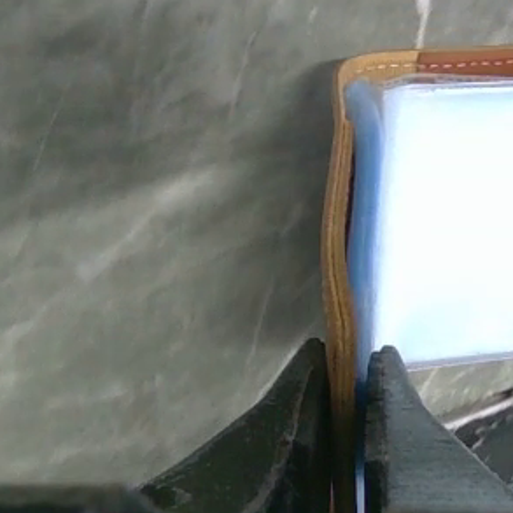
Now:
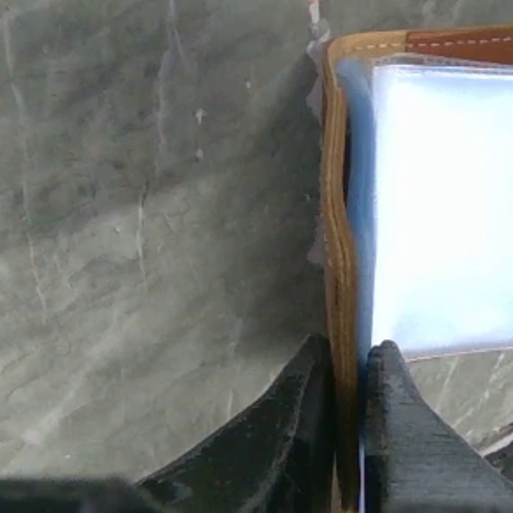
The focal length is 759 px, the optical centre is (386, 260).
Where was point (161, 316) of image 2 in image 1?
[235, 175]
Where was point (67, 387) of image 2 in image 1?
[130, 227]
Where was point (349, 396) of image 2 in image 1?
on the gripper
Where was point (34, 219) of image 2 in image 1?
[150, 33]
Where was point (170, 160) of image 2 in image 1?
[286, 11]
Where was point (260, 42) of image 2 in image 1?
out of view
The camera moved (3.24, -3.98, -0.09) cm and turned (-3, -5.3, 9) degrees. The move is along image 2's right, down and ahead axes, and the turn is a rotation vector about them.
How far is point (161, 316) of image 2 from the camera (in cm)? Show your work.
Same point in image 1: (235, 175)
Lens distortion: small
Without the rotation = (235, 175) rotated by (3, 5.3, -9) degrees = (292, 155)
Parallax in y = 155 - 316 = -161 px
Pixels from centre = 155 - 260 = -105 px
Depth = (focal length * move down - pixels from centre * move ahead) / parallax = (759 * (-3.98) - (-105) * (-0.09)) / (-161) = (-3020.82 - 9.45) / (-161) = -3030.27 / (-161) = 18.8 cm
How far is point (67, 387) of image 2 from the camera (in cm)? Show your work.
Same point in image 1: (130, 227)
Lens distortion: small
Without the rotation = (130, 227) rotated by (3, 5.3, -9) degrees = (200, 223)
Parallax in y = 223 - 387 = -164 px
Pixels from centre = 223 - 260 = -37 px
Depth = (focal length * move down - pixels from centre * move ahead) / parallax = (759 * (-3.98) - (-37) * (-0.09)) / (-164) = (-3020.82 - 3.33) / (-164) = -3024.15 / (-164) = 18.4 cm
